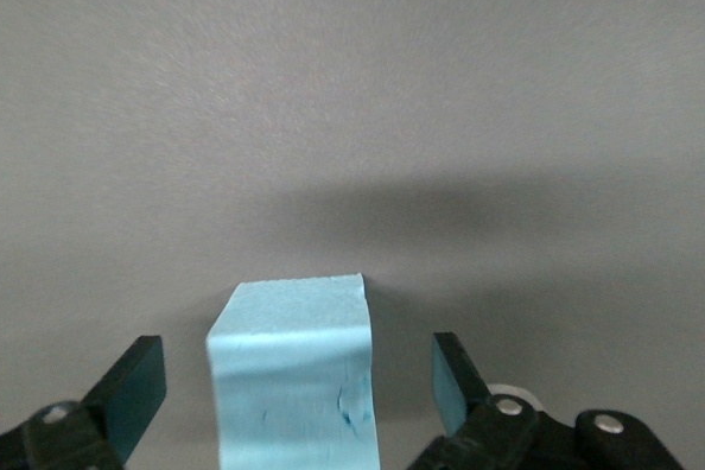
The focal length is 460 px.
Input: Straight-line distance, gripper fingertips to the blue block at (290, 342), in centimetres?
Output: 1.6 cm
